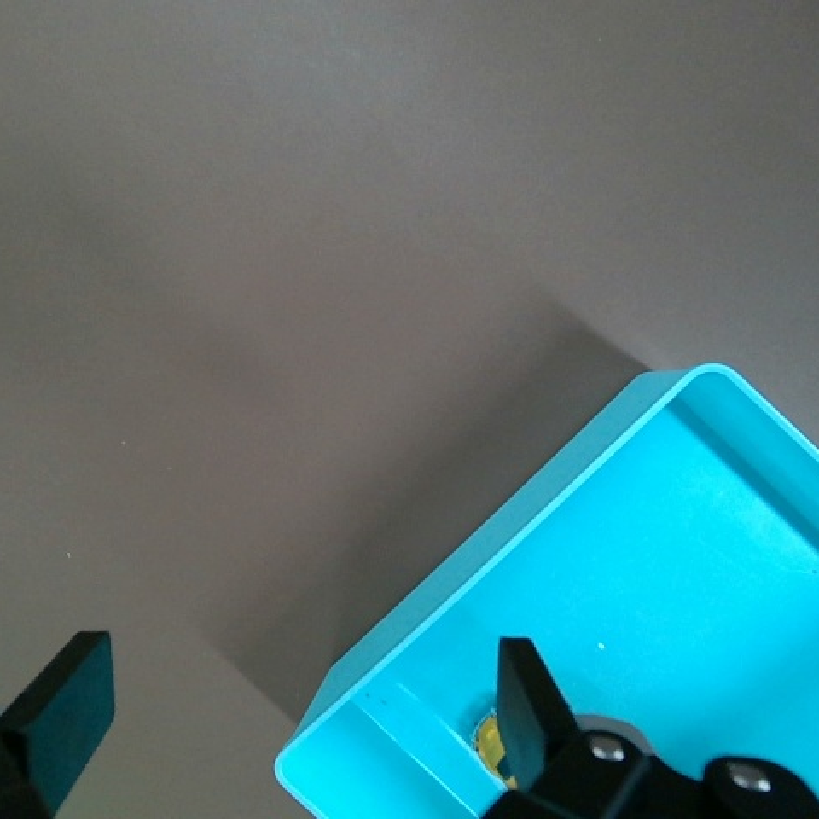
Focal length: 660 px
My fingers vs the turquoise bin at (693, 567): how far apart, left to right?
[1] 22.7 cm to the left [2] 22.7 cm to the right
[2]

By how much should the gripper move forward to bring its tips level with the turquoise bin?
[1] 24.1 cm [2] 99.4 cm [3] 202.2 cm [4] 48.9 cm
[1]

